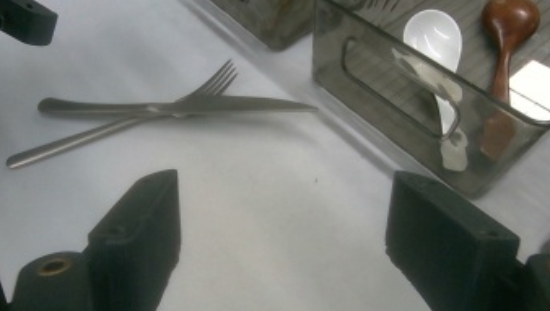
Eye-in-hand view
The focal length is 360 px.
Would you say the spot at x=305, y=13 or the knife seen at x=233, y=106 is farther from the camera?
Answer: The spot at x=305, y=13
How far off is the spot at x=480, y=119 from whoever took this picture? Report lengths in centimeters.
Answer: 18.3 centimeters
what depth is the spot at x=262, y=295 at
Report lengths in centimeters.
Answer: 20.0 centimeters
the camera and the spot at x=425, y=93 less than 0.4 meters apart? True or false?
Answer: True
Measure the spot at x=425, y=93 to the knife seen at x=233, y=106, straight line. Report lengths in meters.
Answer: 0.144 meters
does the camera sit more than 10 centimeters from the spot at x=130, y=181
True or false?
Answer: True
